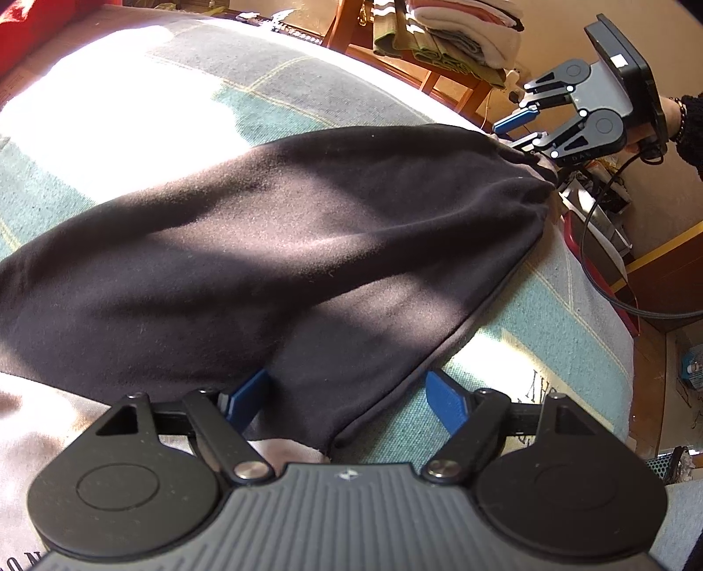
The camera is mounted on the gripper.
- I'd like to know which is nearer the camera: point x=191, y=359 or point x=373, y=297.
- Point x=191, y=359
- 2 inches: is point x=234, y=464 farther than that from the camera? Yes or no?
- Yes
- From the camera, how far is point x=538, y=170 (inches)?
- Approximately 11.3 inches
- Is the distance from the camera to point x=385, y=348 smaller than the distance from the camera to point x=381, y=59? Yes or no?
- Yes
